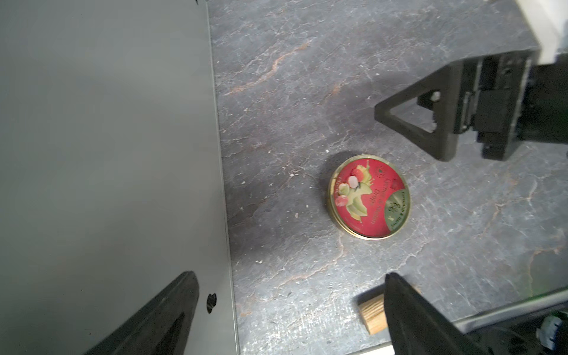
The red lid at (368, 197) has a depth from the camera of 24.3 centimetres.
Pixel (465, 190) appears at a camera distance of 28.4 centimetres.
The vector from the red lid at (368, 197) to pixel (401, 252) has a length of 8.9 centimetres.
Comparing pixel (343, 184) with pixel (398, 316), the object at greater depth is pixel (343, 184).
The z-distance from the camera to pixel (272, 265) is 26.1 centimetres.
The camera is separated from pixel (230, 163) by 29.9 centimetres.
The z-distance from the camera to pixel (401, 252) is 26.3 centimetres.
